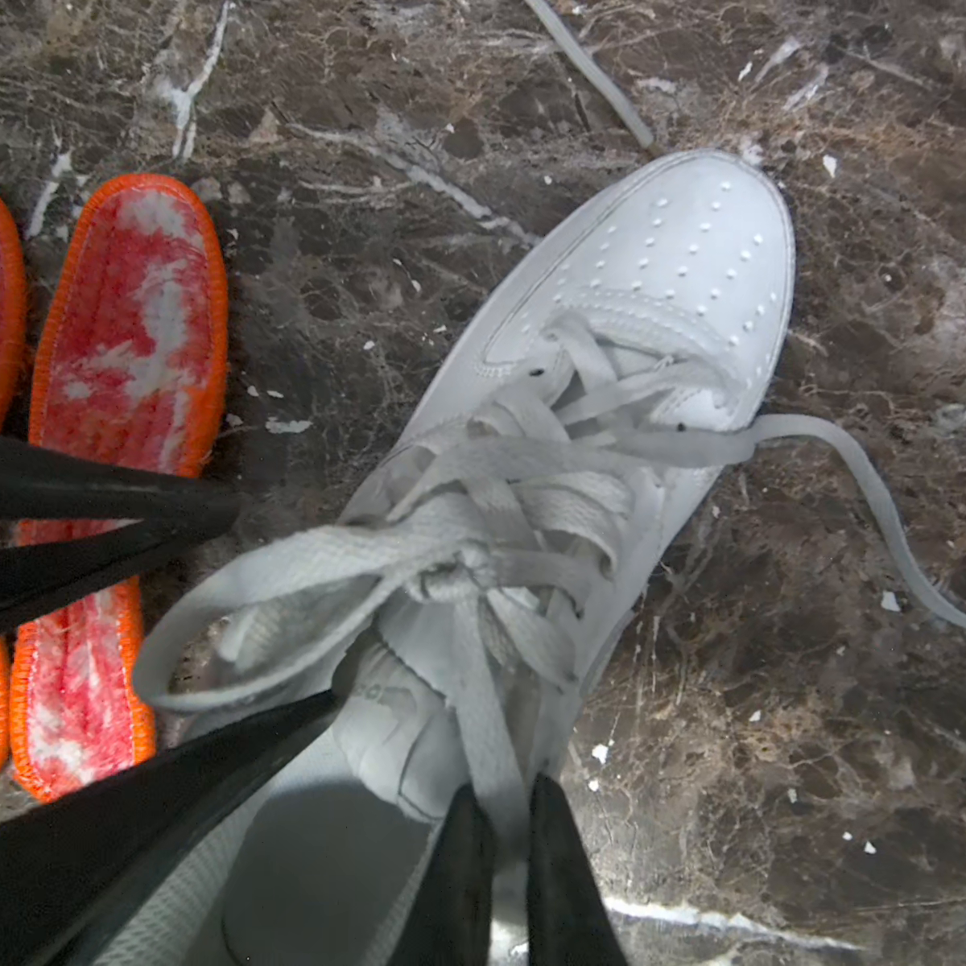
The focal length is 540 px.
end effector to the white sneaker seen at [490, 551] axial (centimetres): 1.7
gripper-frame vertical shift to the white sneaker seen at [490, 551] (centimetres; positive means down): -3.8
